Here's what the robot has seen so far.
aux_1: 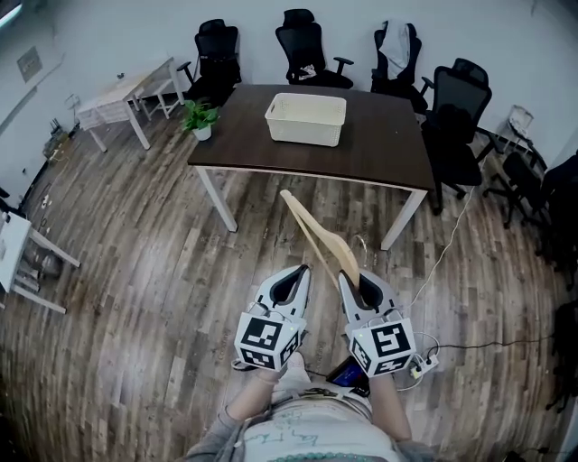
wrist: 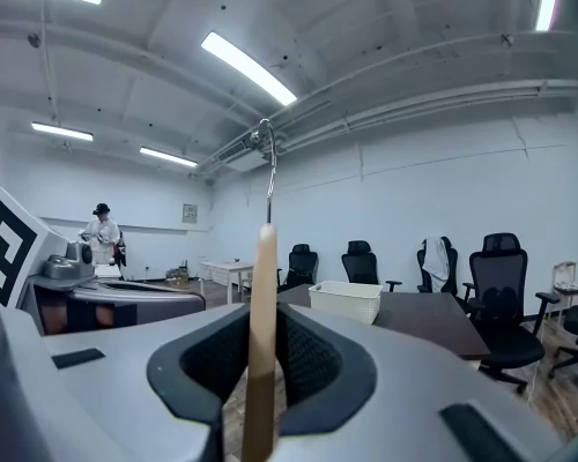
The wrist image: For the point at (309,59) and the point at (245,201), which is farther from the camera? the point at (245,201)
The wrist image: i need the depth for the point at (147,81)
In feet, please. around 5.1 ft
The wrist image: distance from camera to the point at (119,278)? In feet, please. around 4.4 ft
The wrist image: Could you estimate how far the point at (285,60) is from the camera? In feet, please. around 6.1 ft
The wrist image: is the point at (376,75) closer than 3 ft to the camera no
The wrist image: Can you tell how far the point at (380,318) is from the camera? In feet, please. around 2.7 ft
